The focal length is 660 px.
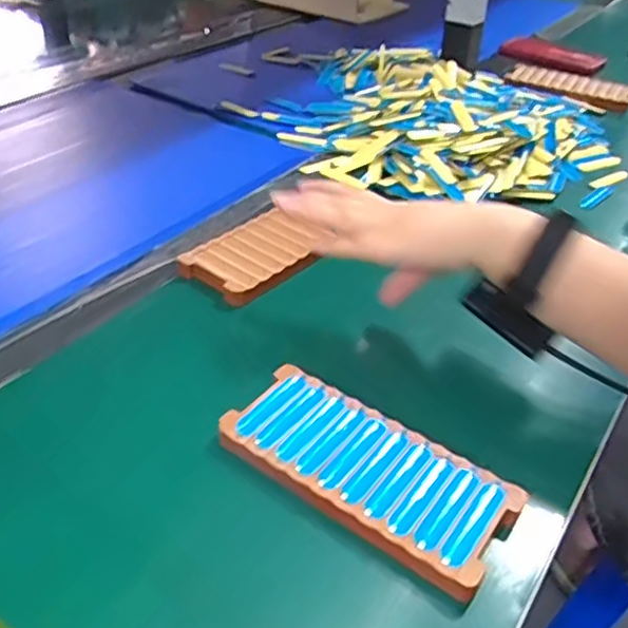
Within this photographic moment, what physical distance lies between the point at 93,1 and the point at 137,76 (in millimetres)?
596

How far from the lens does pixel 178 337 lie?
500 mm

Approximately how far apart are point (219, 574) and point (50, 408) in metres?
0.163

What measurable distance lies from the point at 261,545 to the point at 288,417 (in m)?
0.084

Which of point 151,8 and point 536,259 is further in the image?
point 151,8

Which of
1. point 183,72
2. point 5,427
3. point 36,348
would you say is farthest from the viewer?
point 183,72

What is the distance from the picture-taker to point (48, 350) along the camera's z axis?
480mm

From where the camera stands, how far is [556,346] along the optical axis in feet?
1.521

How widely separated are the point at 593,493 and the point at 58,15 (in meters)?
1.390

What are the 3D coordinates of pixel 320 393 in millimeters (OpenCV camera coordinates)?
(4, 53, 444)

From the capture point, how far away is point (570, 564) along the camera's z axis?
1122 millimetres

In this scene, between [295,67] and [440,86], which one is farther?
[295,67]

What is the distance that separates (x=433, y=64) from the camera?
882 millimetres

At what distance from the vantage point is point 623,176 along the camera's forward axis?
0.725 meters

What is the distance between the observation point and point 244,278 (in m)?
0.545

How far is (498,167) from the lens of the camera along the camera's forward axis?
70.5cm

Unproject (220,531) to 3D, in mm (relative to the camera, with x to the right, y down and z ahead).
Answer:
(-53, 122, 372)

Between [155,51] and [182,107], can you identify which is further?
[155,51]

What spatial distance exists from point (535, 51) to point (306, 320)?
0.724 metres

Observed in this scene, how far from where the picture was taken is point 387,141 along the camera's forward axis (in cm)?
75.7

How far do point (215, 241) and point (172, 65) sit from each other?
0.537 m

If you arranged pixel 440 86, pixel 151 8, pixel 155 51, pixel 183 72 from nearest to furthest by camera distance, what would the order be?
pixel 440 86 → pixel 183 72 → pixel 155 51 → pixel 151 8

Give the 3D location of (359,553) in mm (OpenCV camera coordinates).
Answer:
(25, 133, 366)
